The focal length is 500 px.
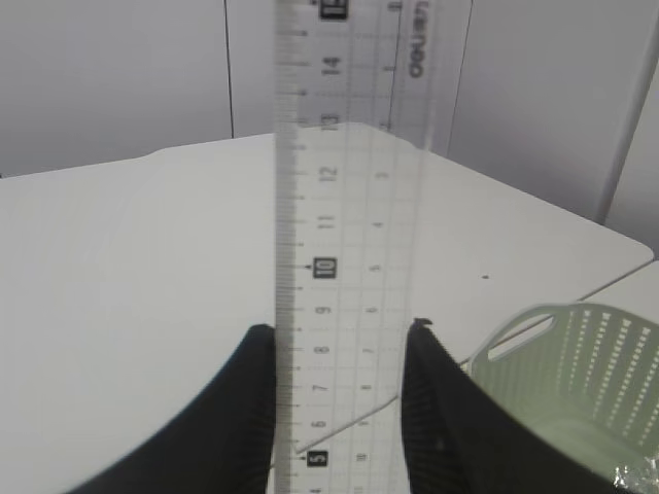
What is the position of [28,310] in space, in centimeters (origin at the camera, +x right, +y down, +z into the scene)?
(-26.8, 7.1, 45.4)

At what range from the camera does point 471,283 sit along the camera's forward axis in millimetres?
532

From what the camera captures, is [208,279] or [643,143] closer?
[208,279]

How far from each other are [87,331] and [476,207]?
49.9 centimetres

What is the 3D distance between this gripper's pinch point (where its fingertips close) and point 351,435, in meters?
0.02

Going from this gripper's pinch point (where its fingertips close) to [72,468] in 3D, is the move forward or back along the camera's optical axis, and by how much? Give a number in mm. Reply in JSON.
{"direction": "forward", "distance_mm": 197}

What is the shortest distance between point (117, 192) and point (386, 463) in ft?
2.07

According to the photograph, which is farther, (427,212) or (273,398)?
(427,212)

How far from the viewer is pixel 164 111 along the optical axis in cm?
81.0

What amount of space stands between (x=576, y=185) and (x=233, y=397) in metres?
0.77

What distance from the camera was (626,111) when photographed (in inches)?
26.22

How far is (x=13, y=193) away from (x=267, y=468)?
0.69m

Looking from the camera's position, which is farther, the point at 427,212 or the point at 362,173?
the point at 427,212

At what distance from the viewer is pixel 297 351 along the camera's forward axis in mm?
115

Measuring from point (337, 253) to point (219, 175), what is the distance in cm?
66.5

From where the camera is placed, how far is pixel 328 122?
0.10 metres

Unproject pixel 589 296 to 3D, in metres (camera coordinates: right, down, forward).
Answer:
(0.266, 0.068, 0.524)

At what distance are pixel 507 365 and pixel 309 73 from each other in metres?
0.28

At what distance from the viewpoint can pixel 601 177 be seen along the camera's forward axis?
0.71 metres

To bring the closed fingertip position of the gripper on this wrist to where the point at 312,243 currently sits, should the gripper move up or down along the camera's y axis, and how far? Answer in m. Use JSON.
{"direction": "up", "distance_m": 0.029}

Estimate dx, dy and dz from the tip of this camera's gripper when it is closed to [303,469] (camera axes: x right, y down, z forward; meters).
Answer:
(-0.009, 0.027, 0.005)

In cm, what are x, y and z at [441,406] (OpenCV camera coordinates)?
(1.8, 2.9, 8.3)

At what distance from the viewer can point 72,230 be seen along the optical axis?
583mm

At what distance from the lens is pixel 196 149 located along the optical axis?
837mm

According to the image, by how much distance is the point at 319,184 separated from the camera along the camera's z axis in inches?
4.09

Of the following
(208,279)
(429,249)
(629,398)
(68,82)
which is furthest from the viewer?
(68,82)

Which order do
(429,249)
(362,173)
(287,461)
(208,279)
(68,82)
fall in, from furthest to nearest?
1. (68,82)
2. (429,249)
3. (208,279)
4. (287,461)
5. (362,173)
